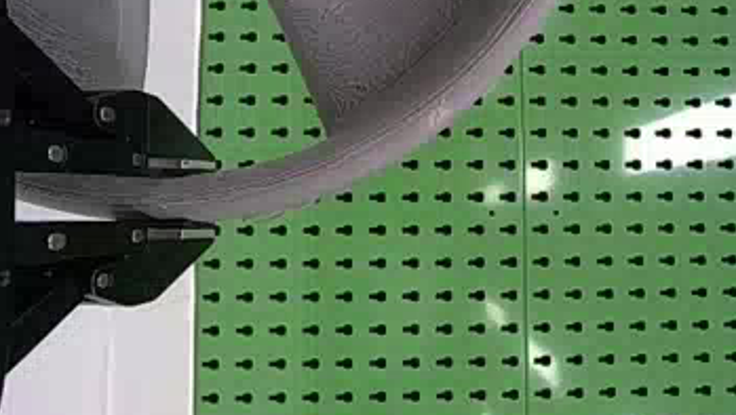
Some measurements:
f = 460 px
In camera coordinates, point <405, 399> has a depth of 68 cm.
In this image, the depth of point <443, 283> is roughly 68 cm.
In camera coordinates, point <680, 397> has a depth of 66 cm.
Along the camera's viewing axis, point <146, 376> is 68 cm out.
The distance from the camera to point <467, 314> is 68 cm.
